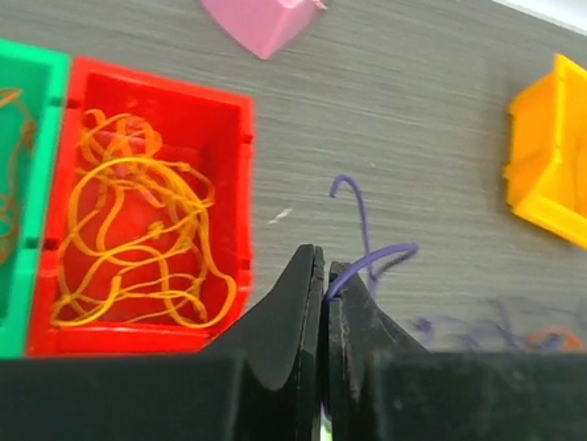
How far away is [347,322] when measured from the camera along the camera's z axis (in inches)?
3.78

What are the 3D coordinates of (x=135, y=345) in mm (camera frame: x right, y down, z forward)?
(-95, 76, 358)

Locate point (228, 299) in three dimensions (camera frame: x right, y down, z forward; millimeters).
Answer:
(-39, 49, 362)

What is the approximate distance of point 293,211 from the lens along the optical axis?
0.48m

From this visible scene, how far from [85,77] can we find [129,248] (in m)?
0.12

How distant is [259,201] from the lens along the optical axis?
0.47m

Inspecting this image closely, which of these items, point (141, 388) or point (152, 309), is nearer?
point (141, 388)

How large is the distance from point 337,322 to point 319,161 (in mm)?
419

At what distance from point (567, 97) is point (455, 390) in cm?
67.8

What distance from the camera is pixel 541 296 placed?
56.8cm

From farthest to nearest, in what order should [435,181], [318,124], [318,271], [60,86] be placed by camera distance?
1. [435,181]
2. [318,124]
3. [60,86]
4. [318,271]

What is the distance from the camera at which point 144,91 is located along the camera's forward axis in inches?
15.09

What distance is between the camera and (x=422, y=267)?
0.52 metres

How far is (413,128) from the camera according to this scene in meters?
0.57

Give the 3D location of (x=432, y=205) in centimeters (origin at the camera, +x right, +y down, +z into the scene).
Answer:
(13.6, -1.5, 54.7)

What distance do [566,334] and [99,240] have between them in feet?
1.49

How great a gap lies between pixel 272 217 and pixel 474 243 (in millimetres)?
213

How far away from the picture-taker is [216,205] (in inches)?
16.10

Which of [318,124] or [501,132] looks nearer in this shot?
[318,124]

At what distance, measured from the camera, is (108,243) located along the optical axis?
1.337ft

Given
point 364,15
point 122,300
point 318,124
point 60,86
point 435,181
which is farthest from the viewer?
point 364,15

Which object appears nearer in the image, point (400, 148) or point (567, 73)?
point (400, 148)

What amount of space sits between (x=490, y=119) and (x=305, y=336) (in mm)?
590
